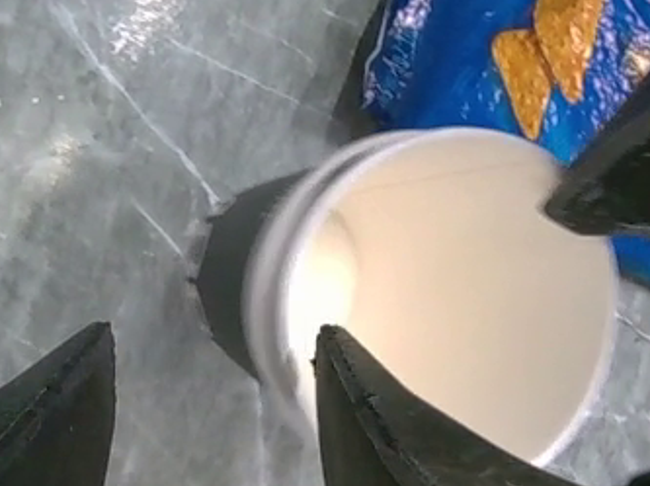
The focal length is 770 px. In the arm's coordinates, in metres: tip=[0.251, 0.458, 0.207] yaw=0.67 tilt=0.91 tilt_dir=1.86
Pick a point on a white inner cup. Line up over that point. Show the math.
White inner cup: pixel (414, 243)
Where the gripper would land: (39, 271)
Offset right in the picture ≈ 0.073 m
Offset up in the picture ≈ 0.017 m
Picture right, in the arm's axes = (cos(yaw), sin(yaw)) = (cos(0.67), sin(0.67)) = (0.784, 0.621)
Picture up, in the arm's axes = (-sin(yaw), cos(yaw)) = (-0.621, 0.784)
Move = offset right · picture right + offset up · picture up = 0.073 · (0.784, 0.621) + 0.017 · (-0.621, 0.784) = (0.047, 0.059) m
Goal = tip + move = (0.251, 0.458) + (0.047, 0.059) = (0.298, 0.517) m
Distance to move = √(0.047² + 0.059²) = 0.075 m
Lined up before the move (within 0.02 m)? 0.075 ≥ 0.02, so no
